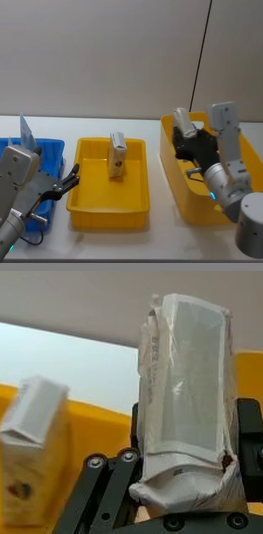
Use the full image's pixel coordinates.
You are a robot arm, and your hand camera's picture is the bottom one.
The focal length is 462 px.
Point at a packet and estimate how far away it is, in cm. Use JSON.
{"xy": [186, 386], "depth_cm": 12.4}
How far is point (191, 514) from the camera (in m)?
0.12
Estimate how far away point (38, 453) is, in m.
0.31
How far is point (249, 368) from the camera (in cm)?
38.8
